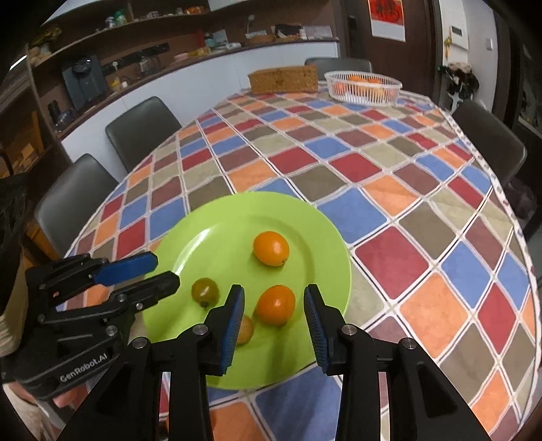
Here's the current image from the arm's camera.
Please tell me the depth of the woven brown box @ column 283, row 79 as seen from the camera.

61.1cm

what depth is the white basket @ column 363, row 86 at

45.8cm

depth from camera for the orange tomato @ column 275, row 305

15.8cm

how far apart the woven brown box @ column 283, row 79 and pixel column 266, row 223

66.2cm

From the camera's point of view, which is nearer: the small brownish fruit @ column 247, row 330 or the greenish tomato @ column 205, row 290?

The small brownish fruit

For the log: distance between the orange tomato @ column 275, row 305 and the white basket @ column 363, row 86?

62.6cm

